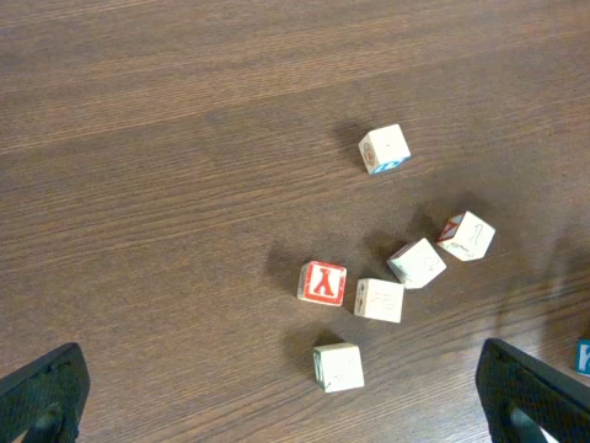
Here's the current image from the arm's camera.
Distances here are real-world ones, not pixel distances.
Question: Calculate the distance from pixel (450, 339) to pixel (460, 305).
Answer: 1.2 inches

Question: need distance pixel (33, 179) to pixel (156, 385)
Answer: 7.7 inches

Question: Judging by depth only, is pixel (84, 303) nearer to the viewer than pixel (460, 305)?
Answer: yes

